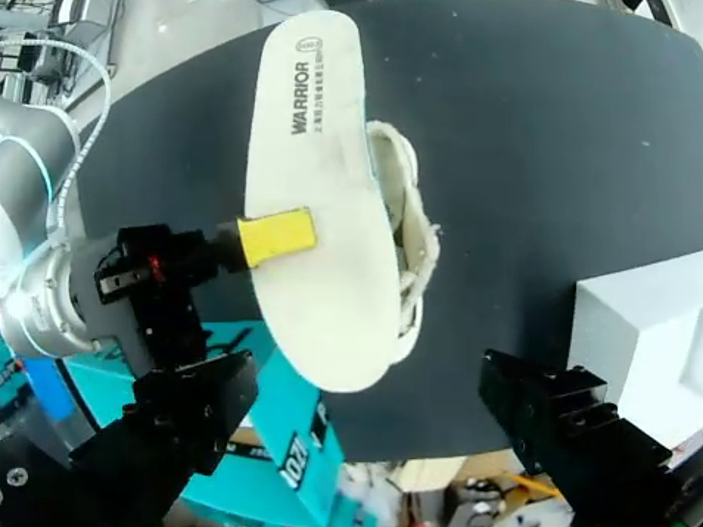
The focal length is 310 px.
The range from the camera to the shoe at (413, 233) is 26.5 centimetres.
From the viewpoint of this photo, the spot at pixel (628, 234) is 29.1 centimetres away.
For the spot at pixel (217, 386) versus the spot at pixel (528, 69), closer to the camera is the spot at pixel (217, 386).
Seen from the camera, the spot at pixel (226, 202) lies at a depth of 36.8 centimetres.
